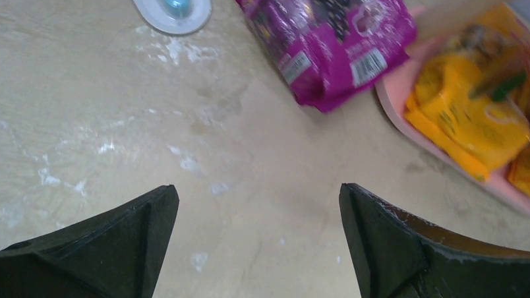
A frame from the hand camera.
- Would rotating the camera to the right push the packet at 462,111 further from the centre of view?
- no
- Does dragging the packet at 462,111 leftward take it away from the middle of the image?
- no
